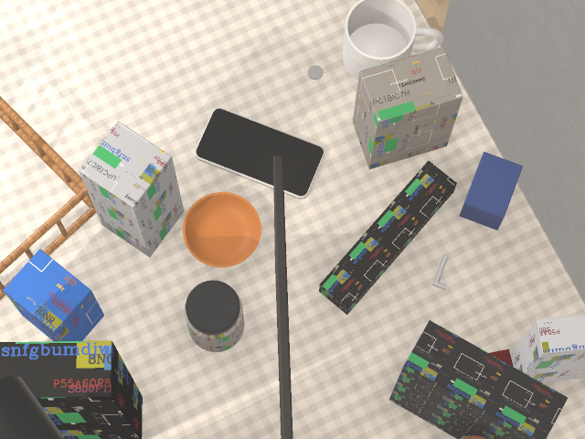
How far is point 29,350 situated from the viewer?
4.424 feet

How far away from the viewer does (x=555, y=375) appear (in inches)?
63.74

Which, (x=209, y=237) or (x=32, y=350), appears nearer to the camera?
(x=32, y=350)

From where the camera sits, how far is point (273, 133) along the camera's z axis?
1.737 metres

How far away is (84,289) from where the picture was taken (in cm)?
155.9

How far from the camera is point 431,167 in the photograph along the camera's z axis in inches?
66.73

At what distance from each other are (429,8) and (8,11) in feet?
4.017

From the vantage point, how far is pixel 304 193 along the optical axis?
1715 mm

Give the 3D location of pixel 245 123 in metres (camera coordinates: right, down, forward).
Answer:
(-0.058, -0.117, 1.740)

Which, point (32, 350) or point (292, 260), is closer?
point (32, 350)

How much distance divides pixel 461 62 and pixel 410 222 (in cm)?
107.3

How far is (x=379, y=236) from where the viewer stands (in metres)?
1.670

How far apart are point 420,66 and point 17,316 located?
556mm

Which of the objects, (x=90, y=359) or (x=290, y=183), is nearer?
(x=90, y=359)

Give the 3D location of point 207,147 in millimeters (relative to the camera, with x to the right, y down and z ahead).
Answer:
(-103, -88, 1731)

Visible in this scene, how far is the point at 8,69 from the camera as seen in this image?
1.768m

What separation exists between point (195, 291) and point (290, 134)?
0.262m
